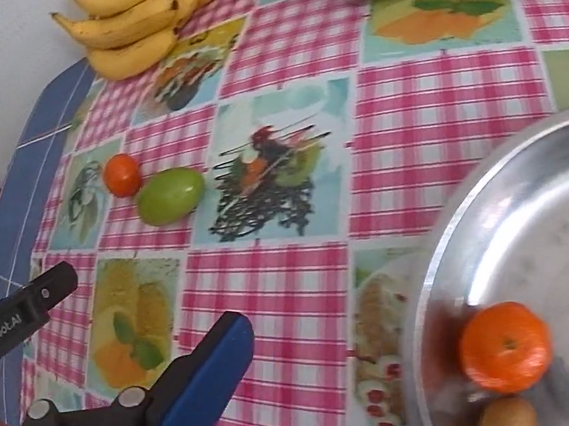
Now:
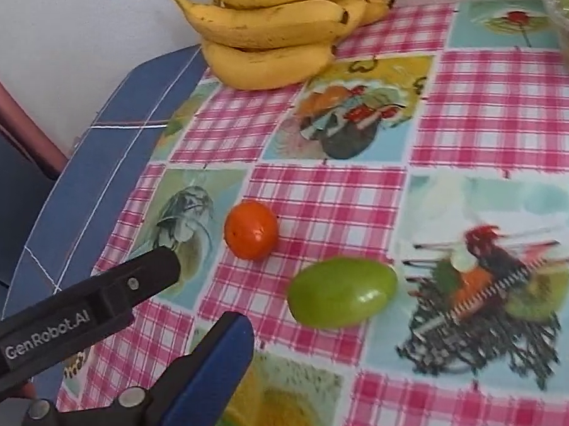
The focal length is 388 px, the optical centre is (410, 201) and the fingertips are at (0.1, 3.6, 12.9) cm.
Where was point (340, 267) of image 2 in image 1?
[163, 181]
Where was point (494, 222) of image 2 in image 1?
[270, 123]
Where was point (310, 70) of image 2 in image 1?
[161, 51]
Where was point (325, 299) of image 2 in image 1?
[156, 205]
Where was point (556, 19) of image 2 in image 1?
out of view
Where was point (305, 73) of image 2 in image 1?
[158, 55]
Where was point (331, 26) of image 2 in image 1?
[166, 14]
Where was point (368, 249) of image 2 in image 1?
[193, 166]
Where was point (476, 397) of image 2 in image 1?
[258, 250]
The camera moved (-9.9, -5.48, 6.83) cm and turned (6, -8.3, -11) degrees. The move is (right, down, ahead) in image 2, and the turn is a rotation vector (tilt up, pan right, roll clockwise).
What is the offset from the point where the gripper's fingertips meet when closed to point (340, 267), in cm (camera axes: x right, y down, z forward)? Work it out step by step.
Match in image 1: (163, 181)
Lens distortion: too large to triangulate
Depth by eye ≈ 18.8 cm
Right of the camera = (x - centre x) · depth / focal length = (340 - 410) · 18.8 / 388 = -3.4 cm
Down from the camera = (y - centre y) · depth / focal length = (267 - 201) · 18.8 / 388 = 3.2 cm
From the fingertips = (right, down, depth) - fingertips = (-3.4, 3.2, 18.8) - (0.1, 3.6, 12.9) = (-3.5, -0.4, 5.9) cm
Between the fingers? no
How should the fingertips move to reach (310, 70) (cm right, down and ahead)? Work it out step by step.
Match in image 1: (161, 51)
Lens distortion: too large to triangulate
Depth by eye ≈ 31.5 cm
Right of the camera ≈ -8.7 cm
Down from the camera ≈ -11.4 cm
From the fingertips = (right, down, depth) - fingertips = (-8.7, -11.4, 31.5) - (0.1, 3.6, 12.9) = (-8.8, -15.0, 18.6) cm
Between the fingers? no
